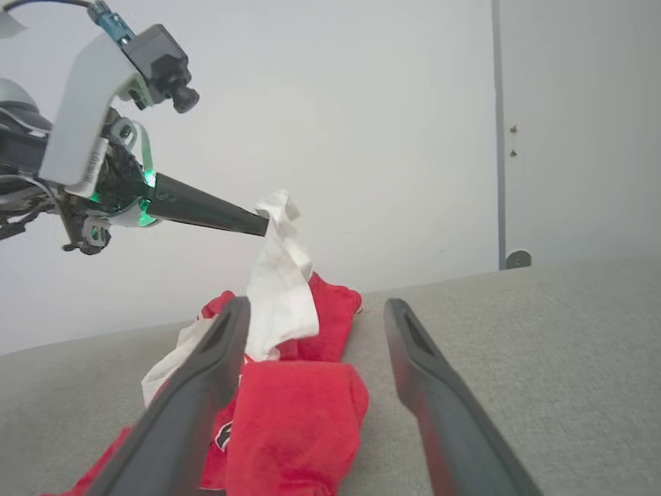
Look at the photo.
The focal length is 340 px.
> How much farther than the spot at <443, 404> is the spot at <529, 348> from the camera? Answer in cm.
The spot at <529, 348> is farther by 20.5 cm.
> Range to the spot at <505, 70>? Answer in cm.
55.3 cm.
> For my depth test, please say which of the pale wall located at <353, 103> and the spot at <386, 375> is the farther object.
The pale wall located at <353, 103>, it's more distant.
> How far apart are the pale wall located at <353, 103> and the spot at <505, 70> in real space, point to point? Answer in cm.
Just about 24.1 cm.
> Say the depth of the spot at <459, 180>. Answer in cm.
Roughly 57.9 cm.
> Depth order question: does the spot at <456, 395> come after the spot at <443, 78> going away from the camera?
No.
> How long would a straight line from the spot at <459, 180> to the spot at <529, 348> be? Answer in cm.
The distance is about 36.3 cm.
